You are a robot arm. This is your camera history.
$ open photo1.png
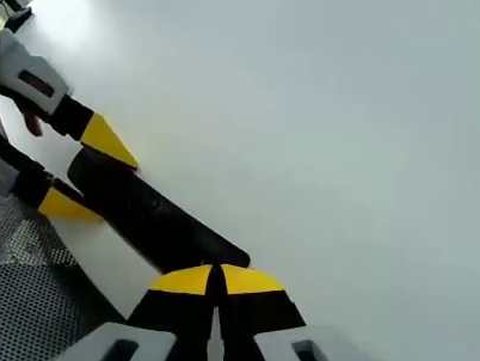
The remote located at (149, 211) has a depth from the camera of 15.1 cm.
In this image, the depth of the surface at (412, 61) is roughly 15.9 cm.
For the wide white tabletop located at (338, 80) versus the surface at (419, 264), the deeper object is the wide white tabletop located at (338, 80).
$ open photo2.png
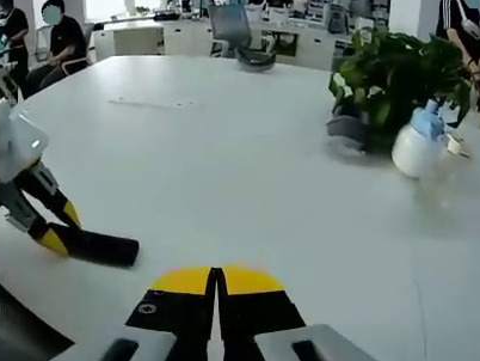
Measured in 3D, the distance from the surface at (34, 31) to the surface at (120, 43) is 142.8 cm.
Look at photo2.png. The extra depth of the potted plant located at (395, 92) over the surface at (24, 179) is 21.2 cm.
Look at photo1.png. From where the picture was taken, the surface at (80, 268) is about 15.7 cm away.
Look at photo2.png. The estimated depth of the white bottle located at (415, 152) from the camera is 41.8 cm.
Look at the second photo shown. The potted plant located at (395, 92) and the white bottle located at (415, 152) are 13.6 cm apart.
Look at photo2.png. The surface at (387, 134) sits 49.0 cm from the camera.
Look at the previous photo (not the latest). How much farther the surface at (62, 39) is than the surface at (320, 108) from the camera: 9.7 cm.
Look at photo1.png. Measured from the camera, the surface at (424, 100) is 14.9 cm away.
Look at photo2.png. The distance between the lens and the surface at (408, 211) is 38.0 cm.
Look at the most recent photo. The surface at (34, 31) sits 216.9 cm from the camera.
